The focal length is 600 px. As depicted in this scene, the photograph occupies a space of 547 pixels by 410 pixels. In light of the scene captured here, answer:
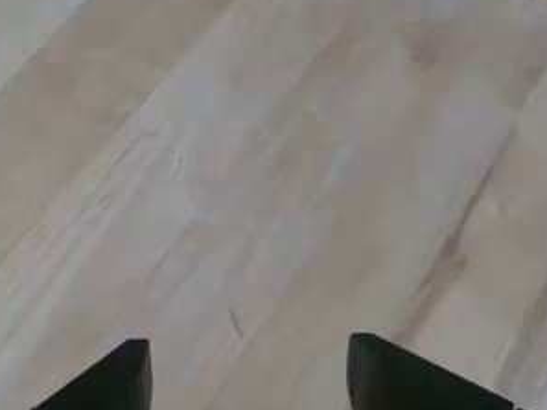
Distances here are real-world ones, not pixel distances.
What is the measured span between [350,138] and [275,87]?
42 millimetres

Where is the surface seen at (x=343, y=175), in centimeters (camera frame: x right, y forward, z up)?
(3.0, 27.8, 1.3)

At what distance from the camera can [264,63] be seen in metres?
0.284

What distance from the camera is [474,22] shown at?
33.2cm

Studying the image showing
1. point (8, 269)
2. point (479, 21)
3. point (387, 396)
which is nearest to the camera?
point (387, 396)

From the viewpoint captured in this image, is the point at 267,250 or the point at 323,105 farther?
the point at 323,105

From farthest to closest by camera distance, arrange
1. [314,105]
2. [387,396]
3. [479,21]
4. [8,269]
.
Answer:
[479,21] > [314,105] > [8,269] > [387,396]

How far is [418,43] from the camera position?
316mm

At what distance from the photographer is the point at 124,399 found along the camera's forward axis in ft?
0.254

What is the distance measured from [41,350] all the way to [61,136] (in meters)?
0.088

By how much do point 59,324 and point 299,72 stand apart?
15.8 cm

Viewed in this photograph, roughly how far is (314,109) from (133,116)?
8.4cm

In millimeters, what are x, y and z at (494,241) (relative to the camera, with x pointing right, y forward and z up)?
(101, 292, -18)

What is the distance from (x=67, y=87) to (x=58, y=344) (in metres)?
0.109

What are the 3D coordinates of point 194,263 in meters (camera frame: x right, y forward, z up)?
(-0.033, 0.242, -0.024)

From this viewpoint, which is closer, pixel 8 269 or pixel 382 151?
pixel 8 269

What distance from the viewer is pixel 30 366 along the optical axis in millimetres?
209

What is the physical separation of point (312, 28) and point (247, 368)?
165 millimetres

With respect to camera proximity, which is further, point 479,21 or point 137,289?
point 479,21

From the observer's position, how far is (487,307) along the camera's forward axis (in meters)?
0.279

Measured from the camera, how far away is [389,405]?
89mm

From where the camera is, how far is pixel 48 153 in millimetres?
237

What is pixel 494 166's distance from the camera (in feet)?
1.003
